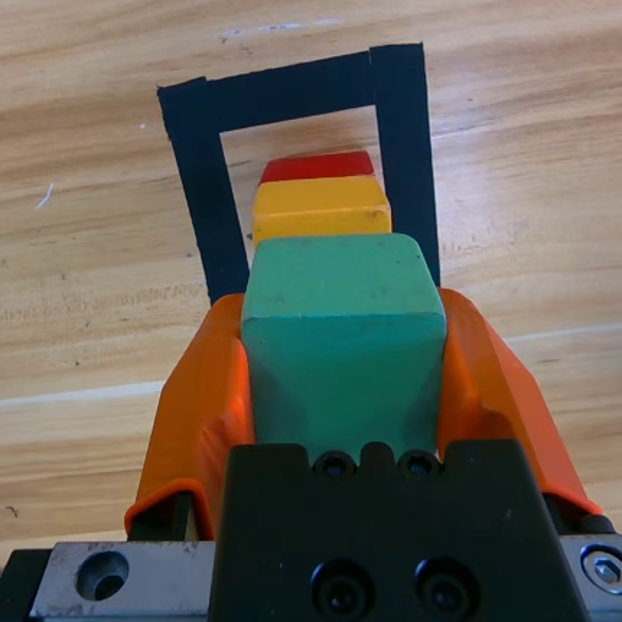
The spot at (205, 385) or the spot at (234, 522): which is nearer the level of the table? spot at (205, 385)
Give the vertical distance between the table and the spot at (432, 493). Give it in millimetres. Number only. 173
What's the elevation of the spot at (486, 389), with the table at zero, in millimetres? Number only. 142
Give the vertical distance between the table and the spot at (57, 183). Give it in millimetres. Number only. 0
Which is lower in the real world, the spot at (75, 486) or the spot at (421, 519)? spot at (75, 486)
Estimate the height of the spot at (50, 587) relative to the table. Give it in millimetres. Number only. 180
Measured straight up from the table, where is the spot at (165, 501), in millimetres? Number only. 164
